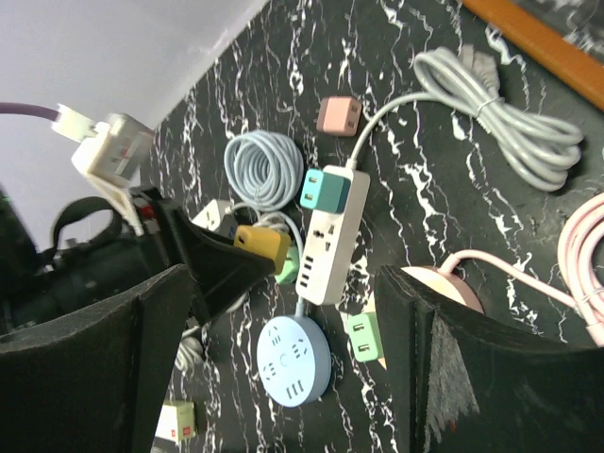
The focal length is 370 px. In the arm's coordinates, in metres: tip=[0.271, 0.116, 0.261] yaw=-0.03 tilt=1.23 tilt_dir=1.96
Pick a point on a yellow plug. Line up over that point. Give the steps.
Yellow plug: at (267, 243)
Going straight down, the gripper lands at: (503, 279)
Error right in the picture ~ -0.138 m
Error up in the picture ~ 0.032 m
Picture right, in the arm's axes = (cos(yaw), sin(yaw)) = (cos(-0.03), sin(-0.03)) = (1.000, -0.030)
Picture up, in the arm's axes = (-sin(yaw), cos(yaw)) = (0.030, 1.000)
Move = error right * picture right + error up * picture up = -0.138 * (1.000, -0.030) + 0.032 * (0.030, 1.000) = (-0.137, 0.036) m
New position = tip + move = (0.271, 0.116) + (-0.137, 0.036) = (0.134, 0.152) m
Length of the move = sqrt((-0.137)**2 + 0.036**2) = 0.142 m
Lined up before moving (within 0.02 m)? 0.142 >= 0.02, so no
